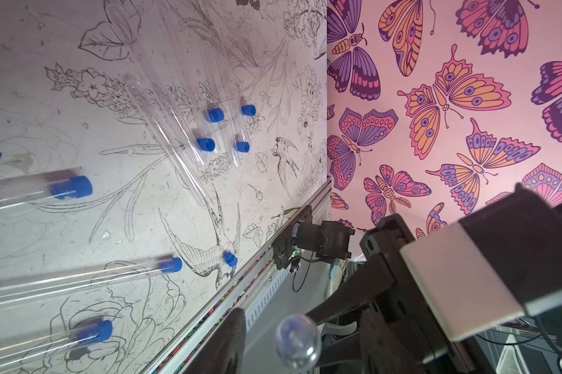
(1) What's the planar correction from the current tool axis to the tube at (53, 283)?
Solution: Left: 19.7cm, down: 4.9cm
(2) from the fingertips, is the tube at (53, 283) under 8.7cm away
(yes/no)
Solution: No
